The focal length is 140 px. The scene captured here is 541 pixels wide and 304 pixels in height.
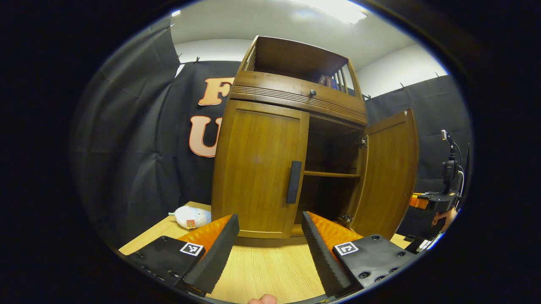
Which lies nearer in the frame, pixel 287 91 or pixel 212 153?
pixel 287 91

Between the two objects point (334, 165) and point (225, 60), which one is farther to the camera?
point (225, 60)

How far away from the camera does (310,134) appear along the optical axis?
0.78 m

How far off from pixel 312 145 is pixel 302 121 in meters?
0.40

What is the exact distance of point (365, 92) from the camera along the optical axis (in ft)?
4.00

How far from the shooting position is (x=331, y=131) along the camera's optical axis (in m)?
0.60

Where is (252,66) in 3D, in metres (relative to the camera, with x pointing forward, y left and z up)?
(0.665, 0.107, 0.616)

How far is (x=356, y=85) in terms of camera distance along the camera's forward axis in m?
0.49

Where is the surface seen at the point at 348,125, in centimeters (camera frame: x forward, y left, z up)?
(45.3, -30.5, 12.9)

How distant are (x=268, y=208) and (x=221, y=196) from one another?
153 millimetres

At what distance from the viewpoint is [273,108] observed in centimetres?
40.7

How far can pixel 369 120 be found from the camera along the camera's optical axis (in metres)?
1.12

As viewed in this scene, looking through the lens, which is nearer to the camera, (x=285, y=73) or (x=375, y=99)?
(x=285, y=73)

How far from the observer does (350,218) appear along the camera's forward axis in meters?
0.44

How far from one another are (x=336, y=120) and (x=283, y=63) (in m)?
0.63

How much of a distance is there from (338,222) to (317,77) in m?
1.05

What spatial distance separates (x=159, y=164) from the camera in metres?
0.69
